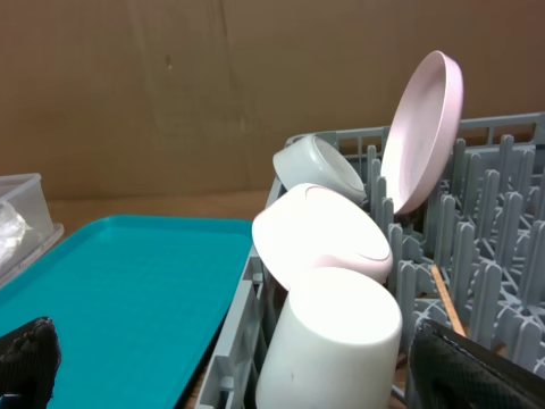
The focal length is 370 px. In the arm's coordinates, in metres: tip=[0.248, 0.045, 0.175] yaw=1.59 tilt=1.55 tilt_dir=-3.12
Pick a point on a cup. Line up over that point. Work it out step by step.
Cup: pixel (334, 334)
Where the gripper would land: below the image
Error right in the image ≈ 0.037 m
Error up in the image ≈ 0.054 m
Image right, in the arm's axes = (cos(yaw), sin(yaw)) = (cos(1.59), sin(1.59)) = (-0.019, 1.000)
Image up, in the arm's axes = (-sin(yaw), cos(yaw)) = (-1.000, -0.019)
Move = error right · image right + error up · image up = 0.037 · (-0.019, 1.000) + 0.054 · (-1.000, -0.019) = (-0.055, 0.036) m
New position = tip + move = (0.248, 0.045) + (-0.055, 0.036) = (0.193, 0.081) m
Distance to move = √((-0.055)² + 0.036²) = 0.066 m
Already lined up (within 0.02 m)? 0.066 ≥ 0.02, so no
